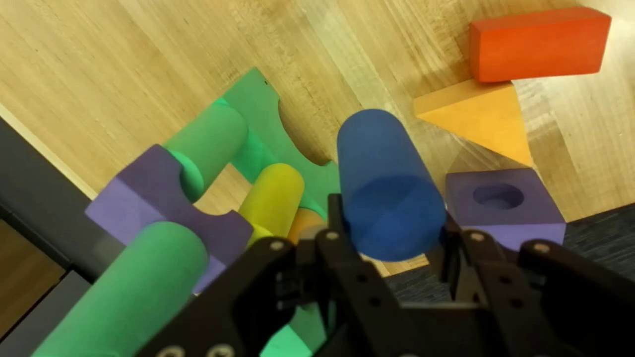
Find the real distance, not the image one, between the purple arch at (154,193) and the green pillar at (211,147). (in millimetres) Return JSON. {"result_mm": 54}
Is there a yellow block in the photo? Yes, a yellow cylinder can be seen among the blocks.
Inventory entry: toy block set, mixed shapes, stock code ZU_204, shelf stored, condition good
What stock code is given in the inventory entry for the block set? The stock code is ZU_204.
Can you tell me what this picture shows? It shows a close view from a gripper of brightly colored blocks, including cylinders, arches and a triangular piece, on a light wooden surface.
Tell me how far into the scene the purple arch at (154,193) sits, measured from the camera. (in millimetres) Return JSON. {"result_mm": 182}
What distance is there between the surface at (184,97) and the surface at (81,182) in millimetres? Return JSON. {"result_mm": 205}
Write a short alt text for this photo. A black gripper holds a blue cylinder above a wooden surface scattered with colorful toy blocks.
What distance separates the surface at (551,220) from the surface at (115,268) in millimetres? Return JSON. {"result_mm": 285}
